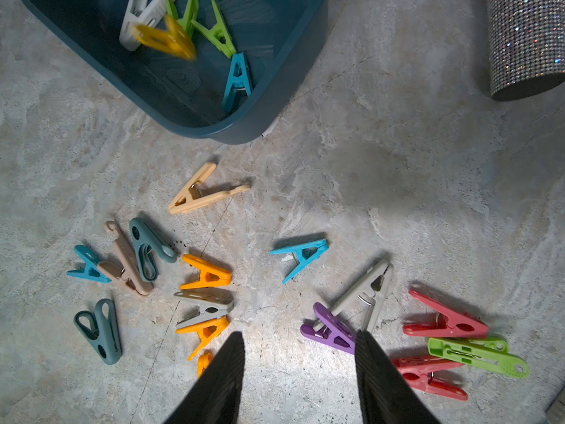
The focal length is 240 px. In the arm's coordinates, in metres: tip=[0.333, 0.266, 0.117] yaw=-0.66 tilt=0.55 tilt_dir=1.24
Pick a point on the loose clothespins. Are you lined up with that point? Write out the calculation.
Loose clothespins: at (300, 257)
Going straight down, the gripper lands at: (318, 280)
Offset right in the picture ~ -0.014 m
Offset up in the picture ~ 0.020 m
Picture right, in the arm's axes = (cos(yaw), sin(yaw)) = (cos(-0.66), sin(-0.66)) = (0.790, -0.613)
Picture up, in the arm's axes = (-sin(yaw), cos(yaw)) = (0.613, 0.790)
Move = offset right * picture right + offset up * picture up = -0.014 * (0.790, -0.613) + 0.020 * (0.613, 0.790) = (0.001, 0.024) m
New position = tip + move = (0.333, 0.266) + (0.001, 0.024) = (0.334, 0.290) m
Distance to move = sqrt(0.001**2 + 0.024**2) = 0.024 m
Lined up (within 0.02 m)? 0.024 >= 0.02, so no
